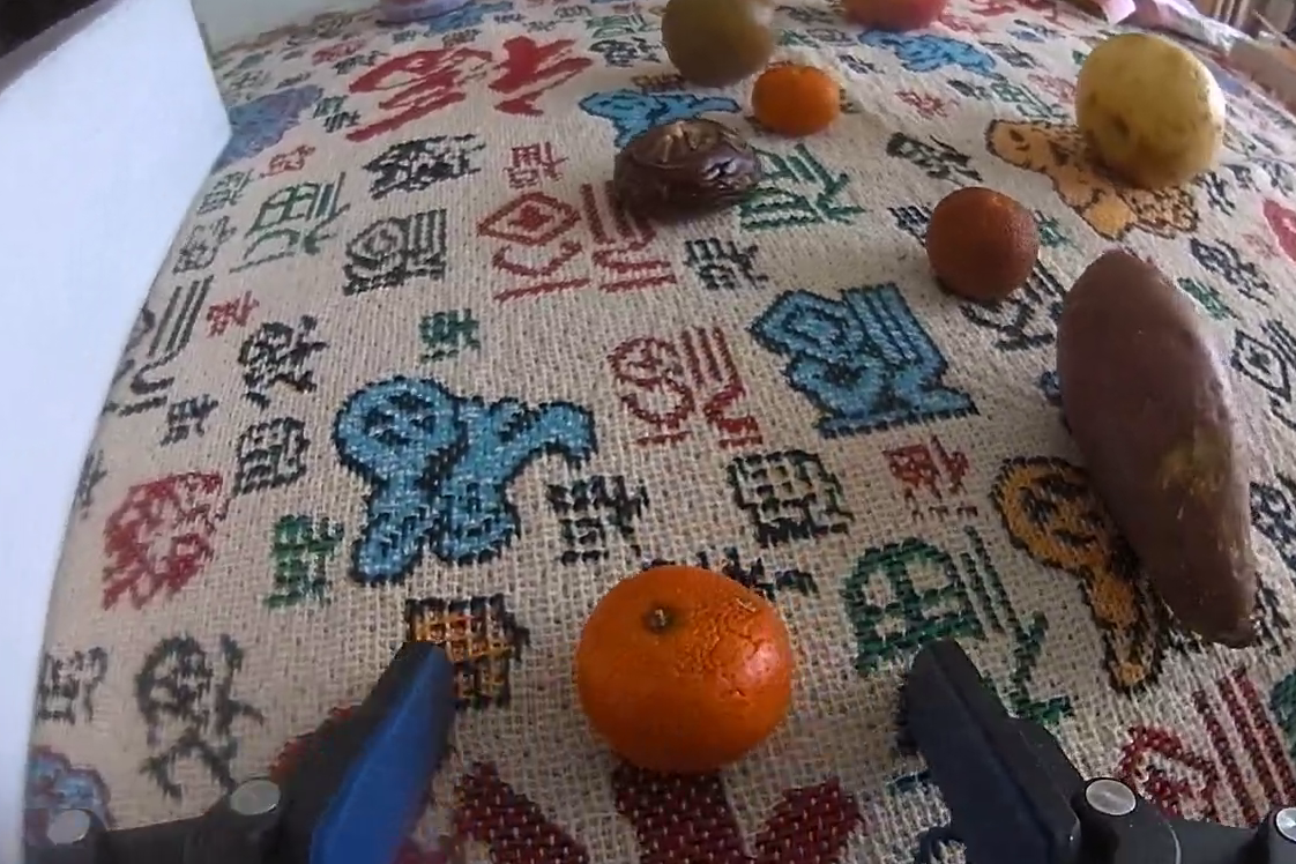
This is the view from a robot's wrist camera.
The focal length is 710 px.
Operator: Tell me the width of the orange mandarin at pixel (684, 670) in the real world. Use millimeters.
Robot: Something like 32 millimeters.
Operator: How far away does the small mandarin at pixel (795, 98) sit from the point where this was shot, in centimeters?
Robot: 22.9 centimeters, roughly.
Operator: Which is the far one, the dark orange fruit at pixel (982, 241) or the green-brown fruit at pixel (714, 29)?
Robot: Farther: the green-brown fruit
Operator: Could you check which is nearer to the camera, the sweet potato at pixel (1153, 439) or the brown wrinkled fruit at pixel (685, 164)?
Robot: I'd say the sweet potato.
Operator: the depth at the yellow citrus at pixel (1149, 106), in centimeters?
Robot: 19.4 centimeters.
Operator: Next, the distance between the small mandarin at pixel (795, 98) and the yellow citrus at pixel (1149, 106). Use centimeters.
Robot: Just about 13.5 centimeters.
